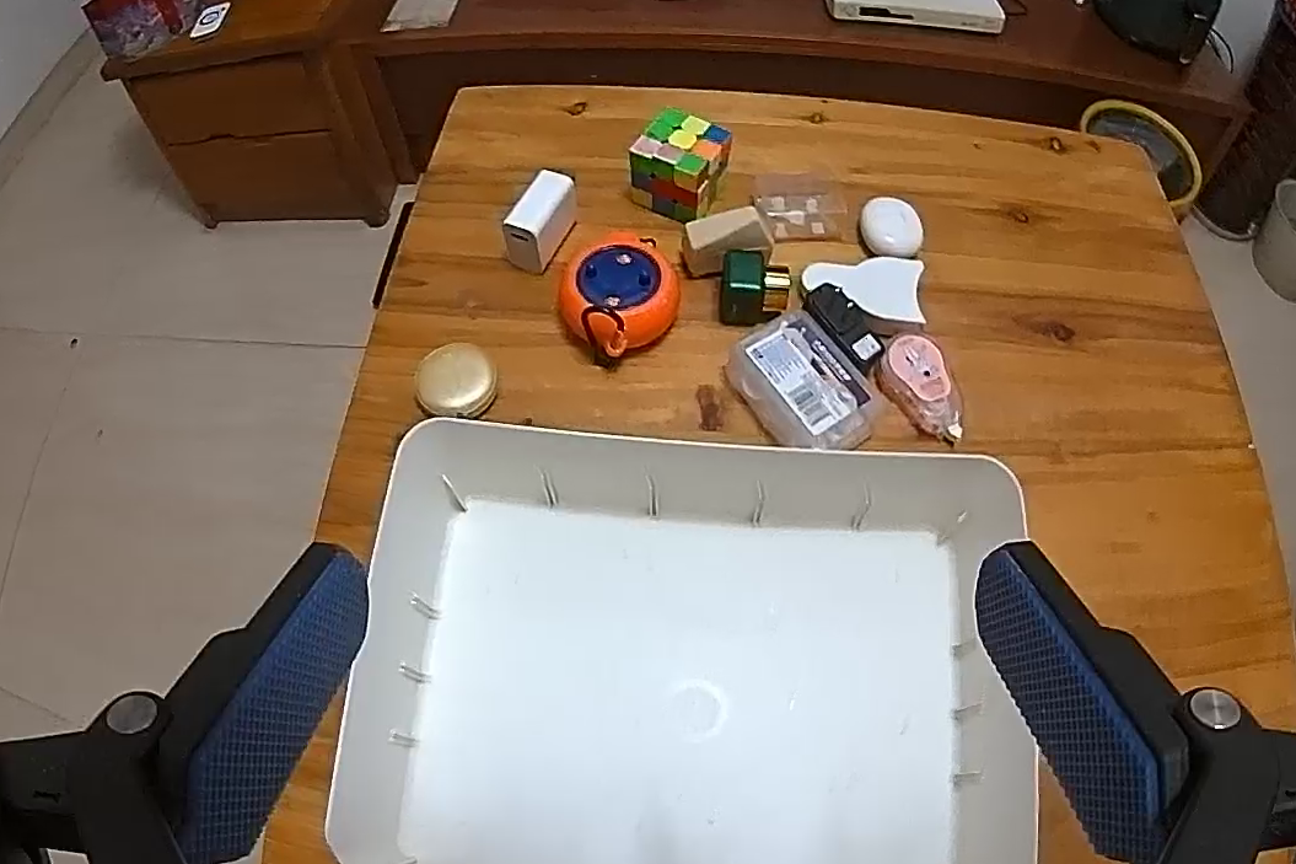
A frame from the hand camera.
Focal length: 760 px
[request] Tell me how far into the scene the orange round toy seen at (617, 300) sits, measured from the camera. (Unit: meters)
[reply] around 0.499m
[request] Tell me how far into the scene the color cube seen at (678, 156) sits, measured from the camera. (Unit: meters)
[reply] around 0.552m
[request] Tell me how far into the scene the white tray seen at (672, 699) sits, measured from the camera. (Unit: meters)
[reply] around 0.400m
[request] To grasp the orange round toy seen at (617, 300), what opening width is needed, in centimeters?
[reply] around 8.1cm
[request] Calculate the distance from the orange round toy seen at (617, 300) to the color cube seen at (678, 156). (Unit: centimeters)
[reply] around 12.9cm
